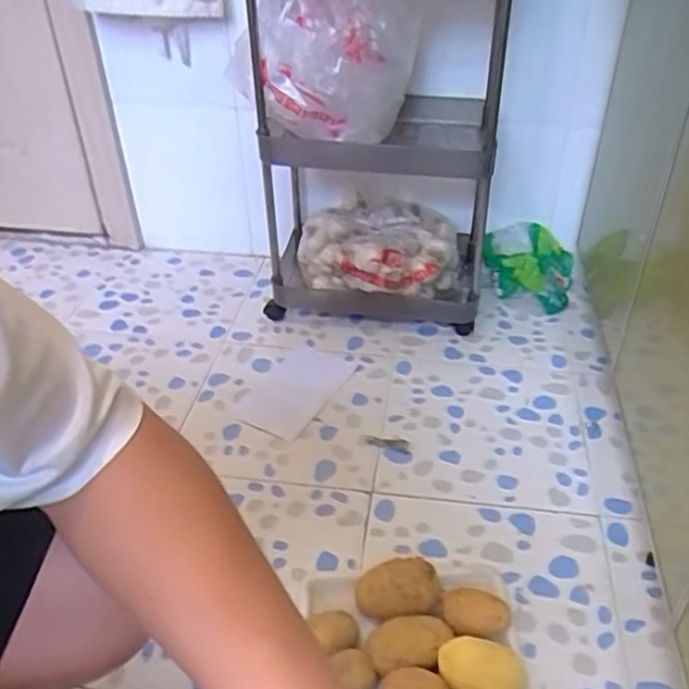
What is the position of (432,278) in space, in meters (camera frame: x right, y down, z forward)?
(0.150, -0.113, 1.143)

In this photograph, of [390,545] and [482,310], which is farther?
[482,310]

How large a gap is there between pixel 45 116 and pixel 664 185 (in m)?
1.114

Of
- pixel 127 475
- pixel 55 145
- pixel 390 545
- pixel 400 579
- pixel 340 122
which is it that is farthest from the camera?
pixel 55 145

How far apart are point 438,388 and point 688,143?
540 mm

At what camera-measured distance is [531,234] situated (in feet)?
4.094

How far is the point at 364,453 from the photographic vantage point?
3.197 feet

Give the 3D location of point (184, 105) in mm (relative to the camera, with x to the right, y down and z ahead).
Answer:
(-285, -428, 1212)

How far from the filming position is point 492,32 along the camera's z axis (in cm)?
97.7

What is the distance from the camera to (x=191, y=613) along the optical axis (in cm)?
34.2

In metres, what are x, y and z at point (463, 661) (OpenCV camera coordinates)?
(0.118, 0.314, 0.665)

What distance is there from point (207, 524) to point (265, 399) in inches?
27.20

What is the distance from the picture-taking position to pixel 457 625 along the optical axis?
738 millimetres

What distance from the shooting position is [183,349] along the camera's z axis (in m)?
1.173

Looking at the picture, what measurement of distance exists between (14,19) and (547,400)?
108.8 cm

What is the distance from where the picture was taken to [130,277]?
1333 millimetres

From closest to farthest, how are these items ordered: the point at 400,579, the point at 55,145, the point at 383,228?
the point at 400,579 < the point at 383,228 < the point at 55,145

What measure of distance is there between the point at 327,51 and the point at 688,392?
2.554ft

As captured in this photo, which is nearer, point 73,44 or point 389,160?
point 389,160

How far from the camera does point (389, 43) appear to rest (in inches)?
35.77

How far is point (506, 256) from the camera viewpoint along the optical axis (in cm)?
123.7

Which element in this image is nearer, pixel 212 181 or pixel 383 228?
pixel 383 228

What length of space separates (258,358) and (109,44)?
598mm
